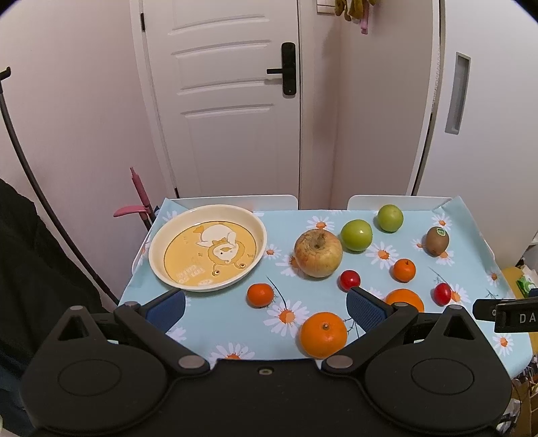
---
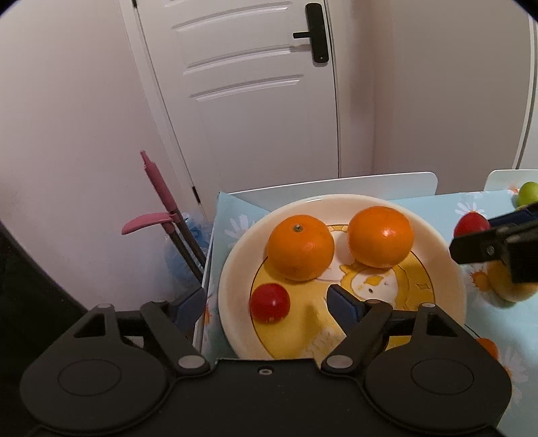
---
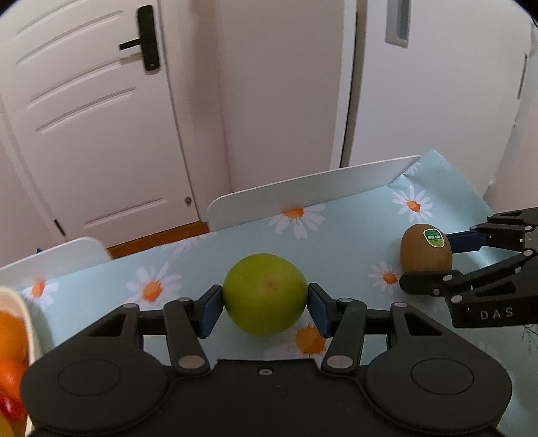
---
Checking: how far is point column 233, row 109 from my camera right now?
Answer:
78.3 cm
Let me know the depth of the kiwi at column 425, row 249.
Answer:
17.4 cm
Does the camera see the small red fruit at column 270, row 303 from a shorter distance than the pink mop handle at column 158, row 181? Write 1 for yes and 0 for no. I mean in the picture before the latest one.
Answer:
1
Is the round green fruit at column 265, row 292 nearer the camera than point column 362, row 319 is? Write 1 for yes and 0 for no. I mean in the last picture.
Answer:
0
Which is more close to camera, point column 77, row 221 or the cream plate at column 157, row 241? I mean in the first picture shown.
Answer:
the cream plate at column 157, row 241
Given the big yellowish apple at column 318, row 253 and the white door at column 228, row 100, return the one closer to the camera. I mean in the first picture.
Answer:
the big yellowish apple
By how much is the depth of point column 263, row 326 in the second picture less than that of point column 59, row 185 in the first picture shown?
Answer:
41.6 cm
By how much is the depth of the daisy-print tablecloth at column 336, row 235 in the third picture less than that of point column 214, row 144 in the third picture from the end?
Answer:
107.5 cm
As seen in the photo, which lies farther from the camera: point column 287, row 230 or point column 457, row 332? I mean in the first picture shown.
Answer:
point column 287, row 230
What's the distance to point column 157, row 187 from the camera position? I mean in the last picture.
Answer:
111.0 cm
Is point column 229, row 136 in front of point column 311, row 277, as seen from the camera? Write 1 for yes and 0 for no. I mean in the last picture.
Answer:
0
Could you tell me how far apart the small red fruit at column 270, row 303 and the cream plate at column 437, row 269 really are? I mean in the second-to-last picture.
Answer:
15.1 cm
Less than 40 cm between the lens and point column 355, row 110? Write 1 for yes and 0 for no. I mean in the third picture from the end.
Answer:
0
